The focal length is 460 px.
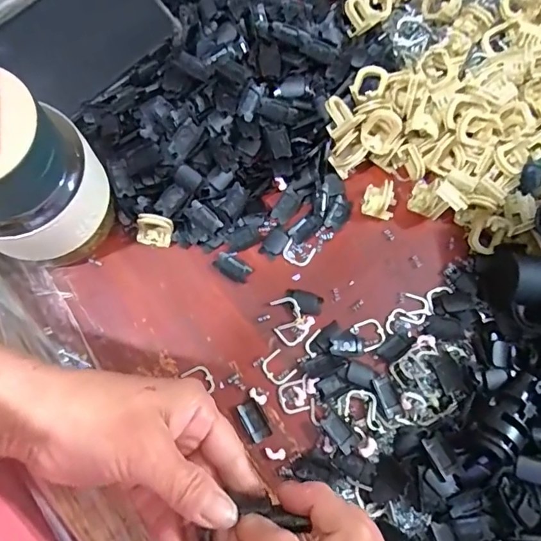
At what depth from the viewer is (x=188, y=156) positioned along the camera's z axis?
0.931 ft

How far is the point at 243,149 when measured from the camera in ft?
0.93

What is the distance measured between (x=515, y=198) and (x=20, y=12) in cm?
34.1

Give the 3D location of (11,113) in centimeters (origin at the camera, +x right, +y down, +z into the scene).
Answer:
(-11.0, -6.7, 19.4)

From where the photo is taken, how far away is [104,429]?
19.8cm

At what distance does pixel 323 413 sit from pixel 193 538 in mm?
99

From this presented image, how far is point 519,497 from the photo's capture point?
0.24 metres

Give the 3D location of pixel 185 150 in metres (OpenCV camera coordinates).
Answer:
(-0.053, -0.074, 0.282)

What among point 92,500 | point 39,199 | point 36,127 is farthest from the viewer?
point 92,500

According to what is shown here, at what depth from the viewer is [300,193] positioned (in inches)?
11.97

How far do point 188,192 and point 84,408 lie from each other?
143mm

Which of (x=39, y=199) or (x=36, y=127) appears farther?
(x=39, y=199)

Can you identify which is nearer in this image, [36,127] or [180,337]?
[36,127]

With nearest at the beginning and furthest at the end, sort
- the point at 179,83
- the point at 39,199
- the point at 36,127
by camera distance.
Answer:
the point at 36,127
the point at 39,199
the point at 179,83

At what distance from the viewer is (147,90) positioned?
284 mm

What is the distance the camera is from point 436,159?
295 millimetres

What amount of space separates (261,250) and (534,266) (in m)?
0.17

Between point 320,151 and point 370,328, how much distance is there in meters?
0.12

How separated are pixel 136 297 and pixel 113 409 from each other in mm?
99

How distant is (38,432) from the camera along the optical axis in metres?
0.20

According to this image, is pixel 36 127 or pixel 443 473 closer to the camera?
pixel 36 127

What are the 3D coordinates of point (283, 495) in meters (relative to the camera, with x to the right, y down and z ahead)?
(0.006, 0.108, 0.219)

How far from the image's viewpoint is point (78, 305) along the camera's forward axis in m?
0.29
